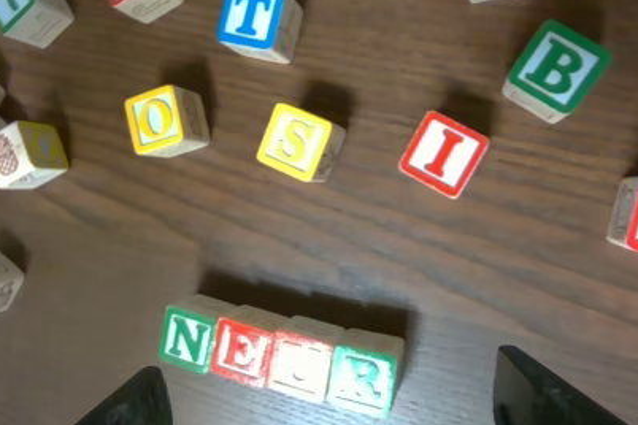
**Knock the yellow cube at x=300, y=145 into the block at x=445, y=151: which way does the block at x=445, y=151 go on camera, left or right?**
Right

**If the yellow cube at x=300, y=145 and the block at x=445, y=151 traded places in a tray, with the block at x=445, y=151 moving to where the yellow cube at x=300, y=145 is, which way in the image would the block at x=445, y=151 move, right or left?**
Left

